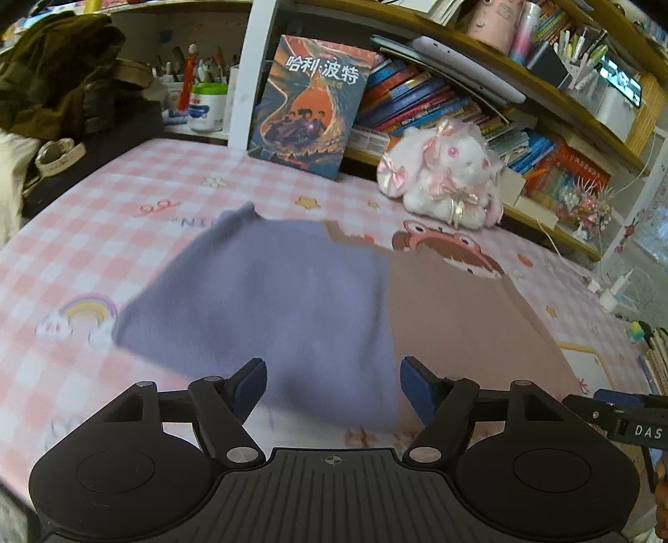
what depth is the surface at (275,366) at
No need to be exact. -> 20 centimetres.
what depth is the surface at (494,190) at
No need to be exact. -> 47 centimetres.
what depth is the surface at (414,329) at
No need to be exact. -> 26 centimetres.
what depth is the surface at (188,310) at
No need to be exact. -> 20 centimetres.
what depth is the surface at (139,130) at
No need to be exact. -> 44 centimetres.
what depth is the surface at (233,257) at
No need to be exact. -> 26 centimetres.
